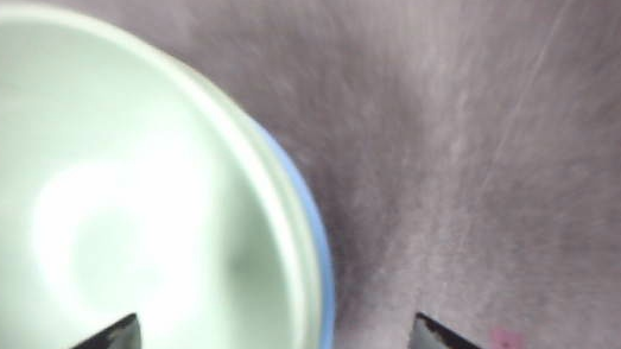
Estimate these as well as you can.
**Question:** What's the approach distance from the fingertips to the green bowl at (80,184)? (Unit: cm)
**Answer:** About 7.6 cm.

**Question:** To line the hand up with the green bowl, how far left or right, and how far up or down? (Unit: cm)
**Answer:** Left 7.3 cm / up 1.4 cm.

